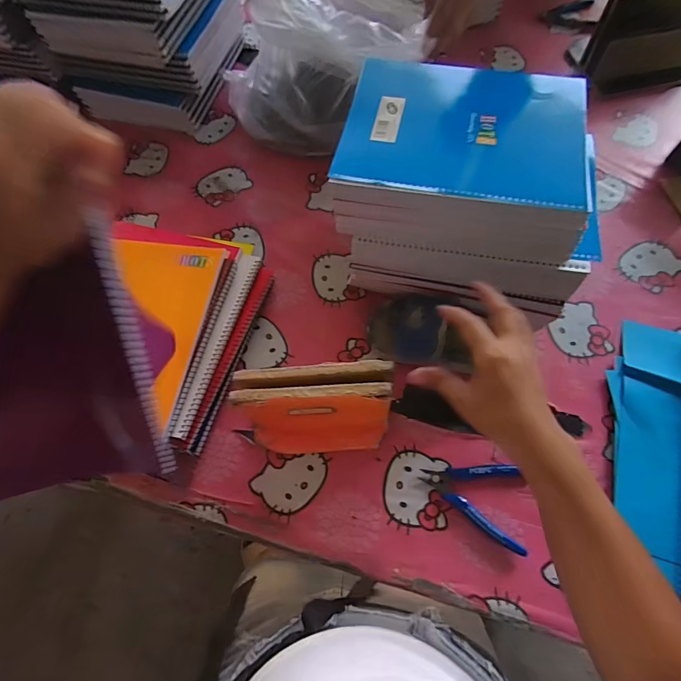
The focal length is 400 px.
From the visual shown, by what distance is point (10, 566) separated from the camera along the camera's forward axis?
1.02 metres

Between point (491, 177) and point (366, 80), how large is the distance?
19.6cm

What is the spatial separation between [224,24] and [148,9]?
169mm

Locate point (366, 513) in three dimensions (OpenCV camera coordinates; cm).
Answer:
(2.8, 18.8, 43.8)

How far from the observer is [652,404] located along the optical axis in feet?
1.51

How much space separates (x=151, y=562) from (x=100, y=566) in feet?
0.47

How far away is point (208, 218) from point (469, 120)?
1.301ft

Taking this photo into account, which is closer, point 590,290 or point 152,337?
point 152,337

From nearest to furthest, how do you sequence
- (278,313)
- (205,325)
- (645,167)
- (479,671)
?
(479,671) → (205,325) → (278,313) → (645,167)

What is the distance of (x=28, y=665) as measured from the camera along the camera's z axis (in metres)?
1.04

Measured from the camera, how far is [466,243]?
1.441ft

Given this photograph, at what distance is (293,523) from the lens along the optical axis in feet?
1.43

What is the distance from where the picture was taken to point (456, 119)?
437 mm

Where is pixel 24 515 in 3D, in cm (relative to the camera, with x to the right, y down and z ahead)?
(-81.4, 45.0, 103.4)

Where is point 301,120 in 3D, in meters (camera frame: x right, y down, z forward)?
(-0.060, -0.339, 0.620)

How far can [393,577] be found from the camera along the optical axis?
41.4cm

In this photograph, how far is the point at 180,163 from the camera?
26.42 inches

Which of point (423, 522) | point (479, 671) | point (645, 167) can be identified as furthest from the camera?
point (645, 167)

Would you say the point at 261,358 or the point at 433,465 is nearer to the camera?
the point at 433,465

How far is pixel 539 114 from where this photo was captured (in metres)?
0.43

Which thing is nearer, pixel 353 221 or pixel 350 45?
pixel 353 221

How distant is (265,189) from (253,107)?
14.5cm

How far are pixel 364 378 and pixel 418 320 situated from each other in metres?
0.13
